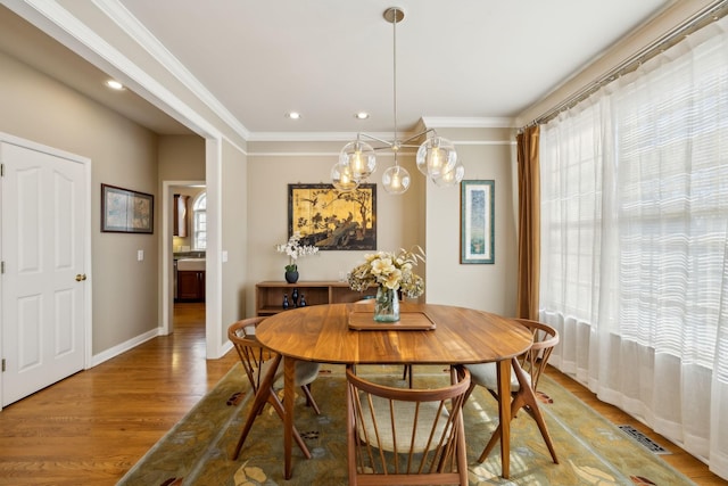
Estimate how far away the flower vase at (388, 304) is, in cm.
201.4
